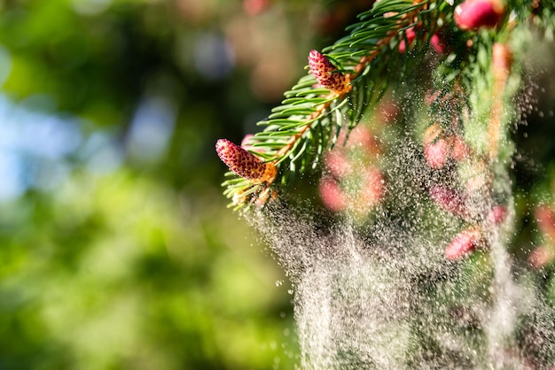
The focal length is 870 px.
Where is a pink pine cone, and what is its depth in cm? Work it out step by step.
Location: (245, 162)
Opposite edges: (215, 145), (273, 179)
Apparent size = √((273 − 215)² + (179 − 145)²) = 67 px
Actual size ≈ 2.4 cm
Distance from the camera = focal length × actual size ÷ apparent size = 870 × 2.4 ÷ 67 = 31.2 cm
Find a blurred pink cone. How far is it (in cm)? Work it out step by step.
Location: (331, 195)
Opposite edges: (324, 177), (339, 211)
Apparent size = √((339 − 324)² + (211 − 177)²) = 37 px
Actual size ≈ 1.7 cm
Distance from the camera = focal length × actual size ÷ apparent size = 870 × 1.7 ÷ 37 = 40.0 cm
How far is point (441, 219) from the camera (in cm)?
36.2
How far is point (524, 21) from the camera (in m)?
0.321
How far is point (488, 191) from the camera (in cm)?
33.9
